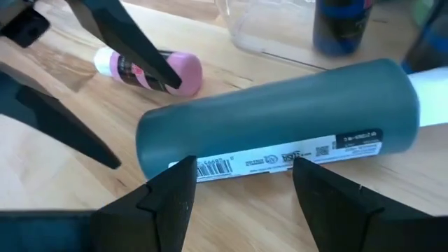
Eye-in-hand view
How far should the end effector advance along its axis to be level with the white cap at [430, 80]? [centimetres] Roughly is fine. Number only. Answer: 1
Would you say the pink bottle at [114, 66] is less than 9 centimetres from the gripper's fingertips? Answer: No.
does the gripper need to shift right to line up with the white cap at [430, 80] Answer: Yes.
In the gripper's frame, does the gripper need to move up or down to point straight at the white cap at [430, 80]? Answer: up
